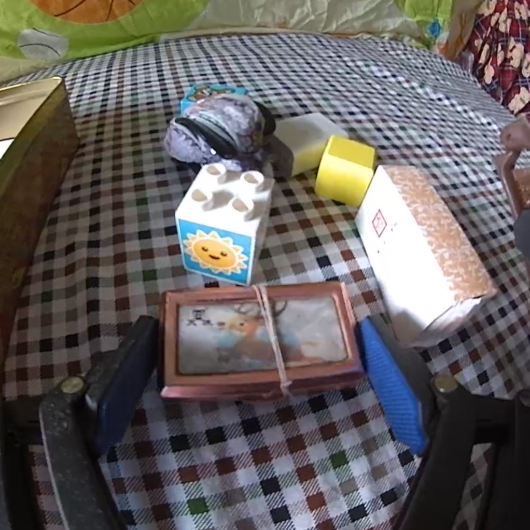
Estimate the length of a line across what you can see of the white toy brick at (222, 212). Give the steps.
Actual size ≈ 4.9 cm
Opposite edges: (206, 276), (234, 167)
Size in the image = √((234 − 206)² + (276 − 167)²) = 113 px
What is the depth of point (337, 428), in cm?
10.2
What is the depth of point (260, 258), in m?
0.15
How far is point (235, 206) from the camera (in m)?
0.11
